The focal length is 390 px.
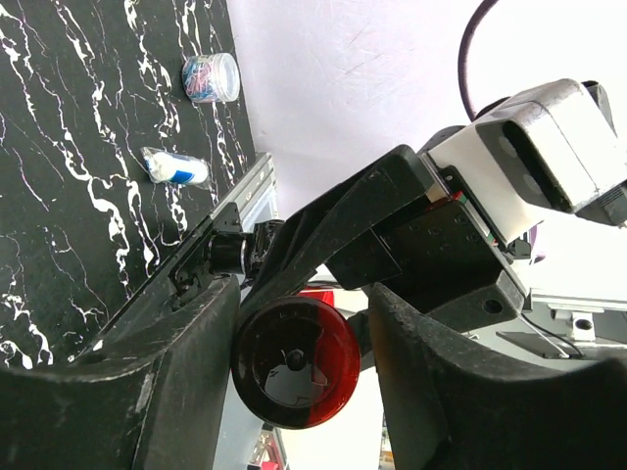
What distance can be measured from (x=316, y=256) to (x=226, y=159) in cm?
47.6

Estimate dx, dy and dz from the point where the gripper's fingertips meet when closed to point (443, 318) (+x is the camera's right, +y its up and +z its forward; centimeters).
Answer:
(6.8, -2.0, 3.5)

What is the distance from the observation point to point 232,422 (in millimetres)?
673

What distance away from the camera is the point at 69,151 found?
330 millimetres

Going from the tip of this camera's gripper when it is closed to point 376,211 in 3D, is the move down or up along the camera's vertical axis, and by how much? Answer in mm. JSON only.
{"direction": "up", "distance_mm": 30}

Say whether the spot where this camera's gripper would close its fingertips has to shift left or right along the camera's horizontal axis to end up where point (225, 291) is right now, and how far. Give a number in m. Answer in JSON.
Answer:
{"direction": "left", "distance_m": 0.025}

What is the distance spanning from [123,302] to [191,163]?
175 millimetres

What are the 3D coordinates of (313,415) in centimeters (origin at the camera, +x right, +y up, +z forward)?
(0.2, -5.9, 12.8)

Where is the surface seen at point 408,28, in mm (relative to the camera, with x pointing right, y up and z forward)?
(160, 330, 601)

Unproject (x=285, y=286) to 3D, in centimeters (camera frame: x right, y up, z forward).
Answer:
(-1.0, -2.3, 18.1)

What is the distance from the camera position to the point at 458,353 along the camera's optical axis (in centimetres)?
7.7

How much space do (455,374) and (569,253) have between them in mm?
819

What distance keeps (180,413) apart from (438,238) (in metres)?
0.142

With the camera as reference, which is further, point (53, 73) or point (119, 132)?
point (119, 132)

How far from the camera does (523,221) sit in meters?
0.178

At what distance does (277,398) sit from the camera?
0.128 meters

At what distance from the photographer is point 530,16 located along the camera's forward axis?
54.2 centimetres

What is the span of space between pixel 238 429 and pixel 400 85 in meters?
0.675

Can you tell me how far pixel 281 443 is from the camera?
90.7cm

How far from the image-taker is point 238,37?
66.1 centimetres

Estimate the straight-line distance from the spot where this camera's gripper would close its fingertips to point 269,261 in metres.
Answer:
0.068

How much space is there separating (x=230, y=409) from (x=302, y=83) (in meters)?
0.590

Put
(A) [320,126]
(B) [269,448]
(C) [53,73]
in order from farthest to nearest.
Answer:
1. (B) [269,448]
2. (A) [320,126]
3. (C) [53,73]

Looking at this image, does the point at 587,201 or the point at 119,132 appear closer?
the point at 587,201

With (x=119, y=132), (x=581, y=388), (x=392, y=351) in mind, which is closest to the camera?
(x=581, y=388)

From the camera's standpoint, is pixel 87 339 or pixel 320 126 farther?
pixel 320 126

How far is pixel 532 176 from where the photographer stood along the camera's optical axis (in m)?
0.149
